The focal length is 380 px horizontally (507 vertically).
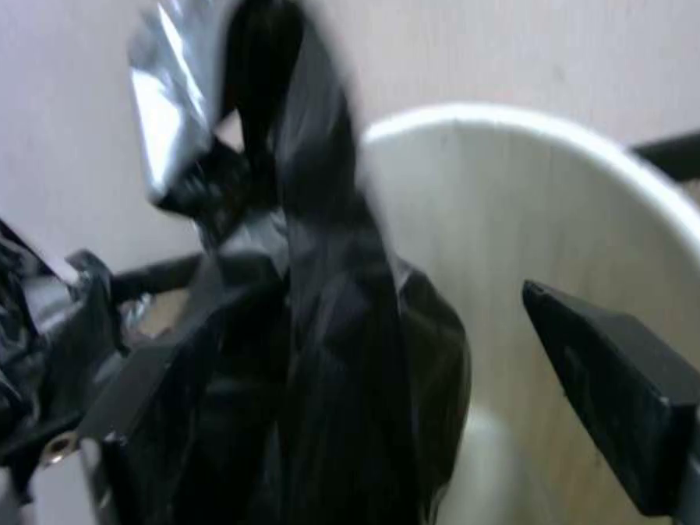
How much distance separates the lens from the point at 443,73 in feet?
1.439

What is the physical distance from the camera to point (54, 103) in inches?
18.94

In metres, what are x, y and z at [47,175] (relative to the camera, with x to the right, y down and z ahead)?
(-0.448, -0.096, 0.552)

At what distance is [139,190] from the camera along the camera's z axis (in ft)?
1.859

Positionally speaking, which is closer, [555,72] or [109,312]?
[555,72]

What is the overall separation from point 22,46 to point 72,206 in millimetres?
205

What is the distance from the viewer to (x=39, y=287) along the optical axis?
660 millimetres

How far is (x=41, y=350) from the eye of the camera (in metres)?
0.604

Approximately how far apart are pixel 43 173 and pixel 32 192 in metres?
0.047

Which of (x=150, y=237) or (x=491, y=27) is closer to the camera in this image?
(x=491, y=27)

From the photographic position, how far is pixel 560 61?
421 mm

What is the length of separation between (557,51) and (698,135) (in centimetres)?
21.6

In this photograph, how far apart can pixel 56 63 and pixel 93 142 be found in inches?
3.42

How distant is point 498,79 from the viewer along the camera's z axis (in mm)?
438

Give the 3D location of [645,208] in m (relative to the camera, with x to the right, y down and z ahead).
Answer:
(0.159, -0.022, 0.206)

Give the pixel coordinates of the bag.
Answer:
(337,357)

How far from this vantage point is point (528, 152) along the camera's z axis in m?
0.259

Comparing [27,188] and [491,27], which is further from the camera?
[27,188]
